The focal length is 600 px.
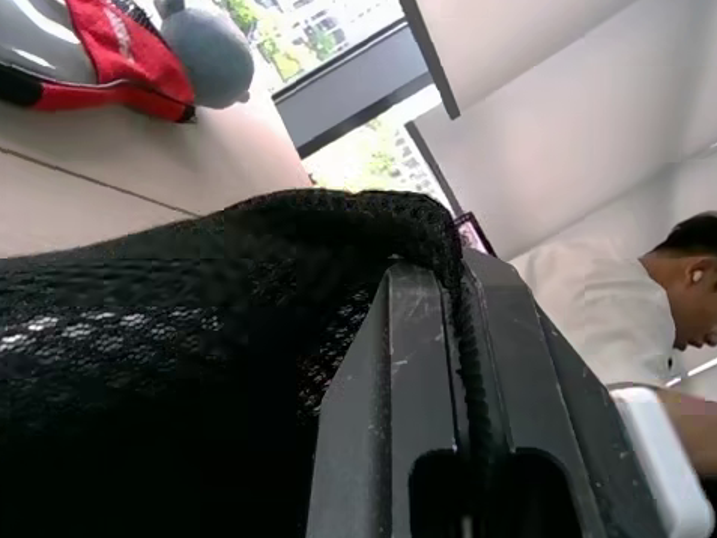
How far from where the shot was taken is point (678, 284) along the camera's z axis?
92.6 centimetres

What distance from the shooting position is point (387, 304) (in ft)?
0.244

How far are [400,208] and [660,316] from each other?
3.025ft

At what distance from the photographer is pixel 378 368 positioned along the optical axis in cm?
6.5

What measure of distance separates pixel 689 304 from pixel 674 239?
11.7 centimetres

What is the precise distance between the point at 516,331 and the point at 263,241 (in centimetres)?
4.8

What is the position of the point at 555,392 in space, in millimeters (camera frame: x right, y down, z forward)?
(21, 13, 62)

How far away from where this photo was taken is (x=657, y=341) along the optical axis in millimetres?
864

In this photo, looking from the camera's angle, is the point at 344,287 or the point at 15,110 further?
the point at 15,110

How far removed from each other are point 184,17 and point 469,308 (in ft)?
1.463

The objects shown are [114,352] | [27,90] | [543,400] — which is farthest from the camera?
[27,90]

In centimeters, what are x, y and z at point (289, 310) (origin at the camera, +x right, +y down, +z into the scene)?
(-1.0, 0.6, 9.3)

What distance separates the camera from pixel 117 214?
29.2cm

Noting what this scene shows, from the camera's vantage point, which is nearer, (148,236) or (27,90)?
(148,236)

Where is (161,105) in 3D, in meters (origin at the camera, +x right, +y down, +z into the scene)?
(-0.125, -0.105, 0.382)

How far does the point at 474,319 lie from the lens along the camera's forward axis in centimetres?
7.0

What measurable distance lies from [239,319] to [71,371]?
24 mm

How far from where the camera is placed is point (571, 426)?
2.32 inches

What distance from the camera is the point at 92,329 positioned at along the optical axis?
0.092 meters

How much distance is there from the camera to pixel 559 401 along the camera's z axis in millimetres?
61

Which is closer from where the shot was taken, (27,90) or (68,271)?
(68,271)

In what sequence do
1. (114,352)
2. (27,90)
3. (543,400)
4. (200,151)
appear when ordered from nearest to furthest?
(543,400) < (114,352) < (27,90) < (200,151)

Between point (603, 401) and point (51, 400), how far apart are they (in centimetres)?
7.2
